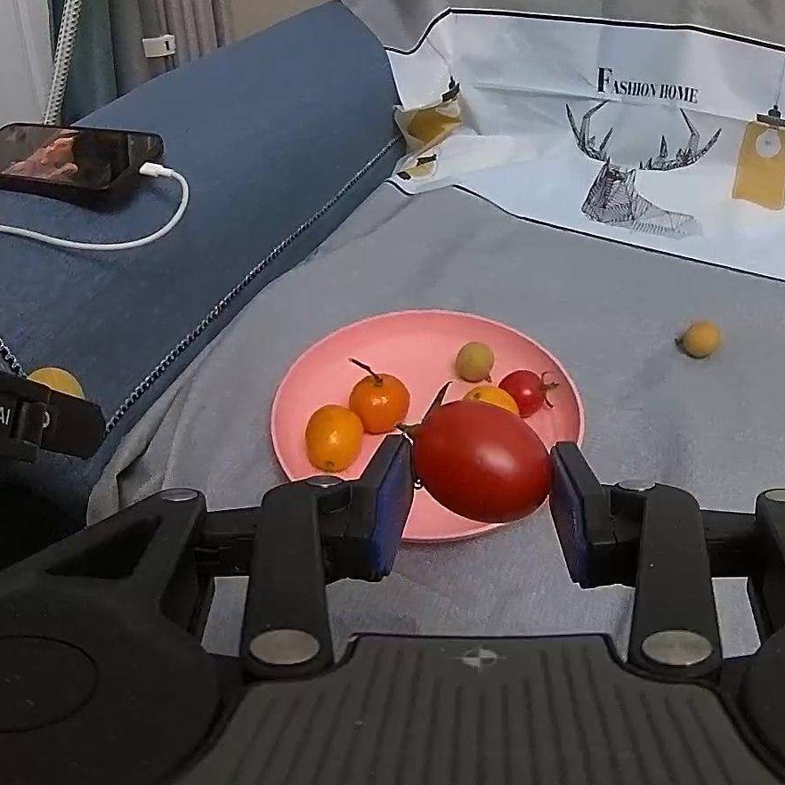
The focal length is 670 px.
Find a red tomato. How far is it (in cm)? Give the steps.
Position in the image: (480, 462)
Endpoints: (464, 517), (500, 407)
Apparent size = √((500 - 464)² + (517 - 407)²) = 116 px
Physical size ≈ 2.4 cm
Depth = focal length × physical size / apparent size = 670 × 2.4 / 116 = 13.9 cm
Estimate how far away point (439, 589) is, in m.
0.337
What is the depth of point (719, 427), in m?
0.440
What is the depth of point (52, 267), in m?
0.334
